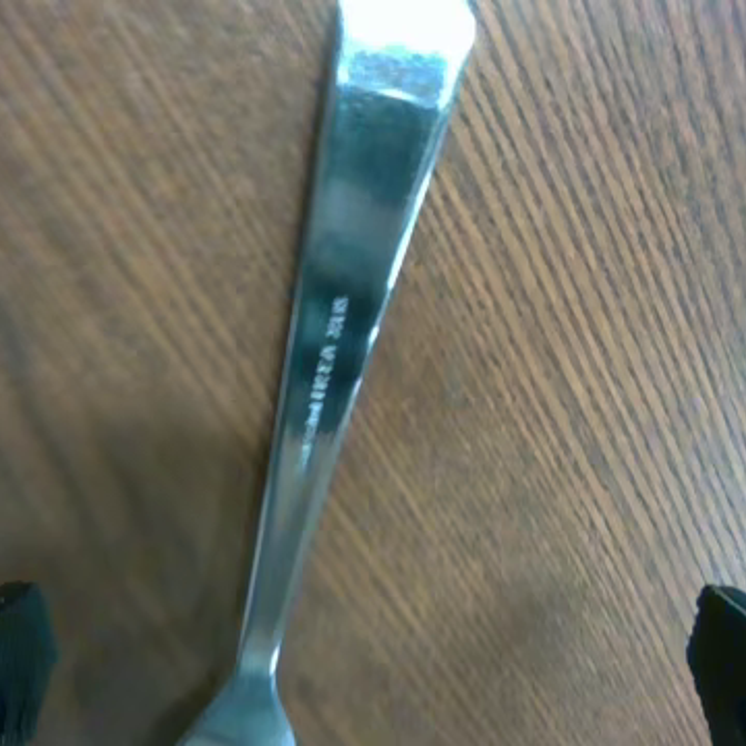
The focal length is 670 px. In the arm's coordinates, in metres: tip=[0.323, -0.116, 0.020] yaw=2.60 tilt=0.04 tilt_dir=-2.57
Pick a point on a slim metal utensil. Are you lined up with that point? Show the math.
Slim metal utensil: pixel (403, 38)
Where the gripper would land: (359, 499)
Error right in the picture ≈ 0.006 m
Error up in the picture ≈ 0.076 m
Picture right, in the arm's axes = (cos(yaw), sin(yaw)) = (cos(2.60), sin(2.60)) = (-0.857, 0.516)
Picture up, in the arm's axes = (-sin(yaw), cos(yaw)) = (-0.516, -0.857)
Move = error right × picture right + error up × picture up = 0.006 × (-0.857, 0.516) + 0.076 × (-0.516, -0.857) = (-0.044, -0.062) m
Target = tip + move = (0.323, -0.116) + (-0.044, -0.062) = (0.279, -0.178) m
Length of the move = √((-0.044)² + (-0.062)²) = 0.076 m
Lined up (within 0.02 m)? 0.076 ≥ 0.02, so no
